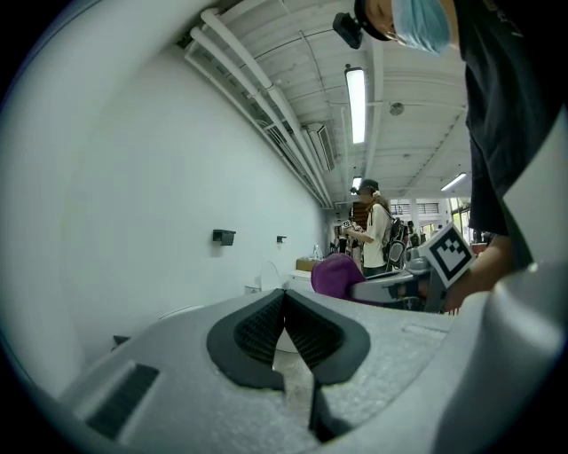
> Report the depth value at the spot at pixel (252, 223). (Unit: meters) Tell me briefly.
Depth: 1.58 m.
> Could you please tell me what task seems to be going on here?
Possibly handling items with hand-held grippers.
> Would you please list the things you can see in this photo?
Black gripper fingers, a purple object, a black-and-white square marker, people, a white wall, pipes and ceiling lights.
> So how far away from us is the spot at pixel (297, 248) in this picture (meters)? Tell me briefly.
Somewhere near 2.93 m.
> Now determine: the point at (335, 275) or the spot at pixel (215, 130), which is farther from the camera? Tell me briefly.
Probably the spot at pixel (215, 130).
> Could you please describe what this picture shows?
A fisheye view from a gripper with black ridged fingers shows a white-walled room where a person in a face mask stands close by on the right, near a purple object and a black-and-white square marker, with another person further back.
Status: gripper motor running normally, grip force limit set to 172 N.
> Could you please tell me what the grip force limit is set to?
It is set to 172 N.
